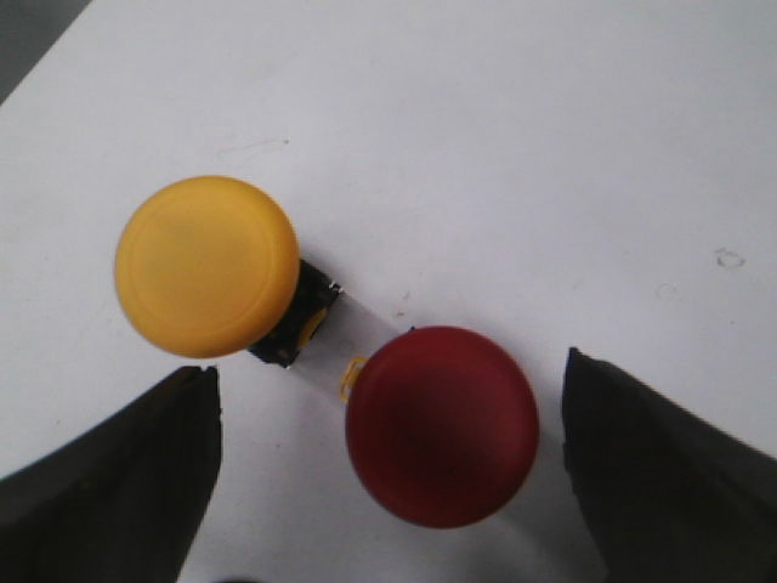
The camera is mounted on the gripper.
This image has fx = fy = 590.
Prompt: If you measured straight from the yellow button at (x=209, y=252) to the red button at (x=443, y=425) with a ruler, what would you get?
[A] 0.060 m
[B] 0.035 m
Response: [A]

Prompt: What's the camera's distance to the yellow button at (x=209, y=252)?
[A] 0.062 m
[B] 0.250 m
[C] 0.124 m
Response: [C]

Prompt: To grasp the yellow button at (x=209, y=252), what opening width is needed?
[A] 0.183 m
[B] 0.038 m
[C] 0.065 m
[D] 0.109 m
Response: [B]

